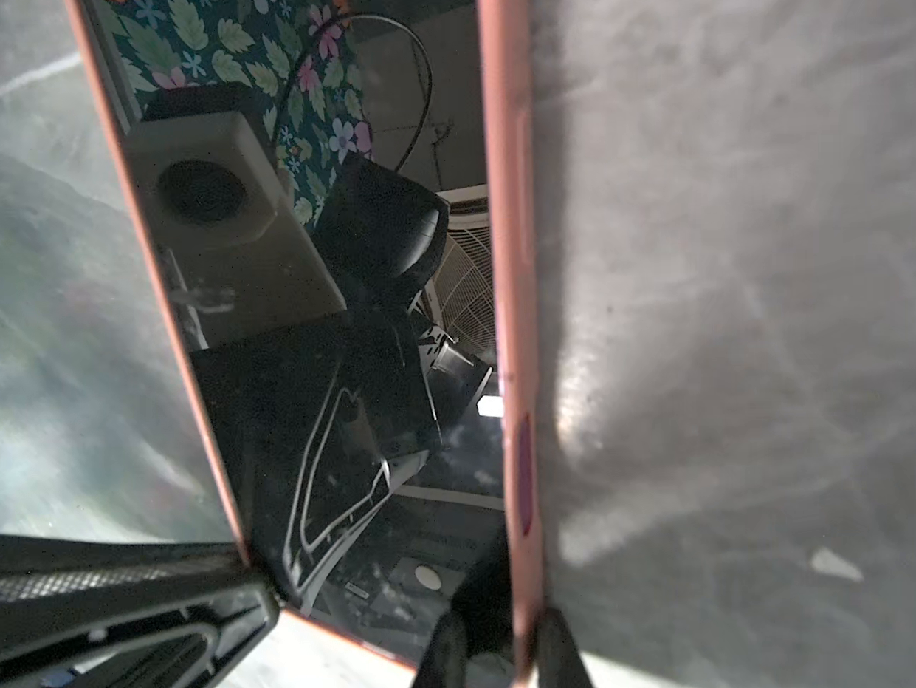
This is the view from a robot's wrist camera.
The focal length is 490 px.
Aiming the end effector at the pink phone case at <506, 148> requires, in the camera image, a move up.
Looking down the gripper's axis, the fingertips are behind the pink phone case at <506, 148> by 0.8 cm.
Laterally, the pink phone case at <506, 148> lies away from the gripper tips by 0.3 cm to the right.
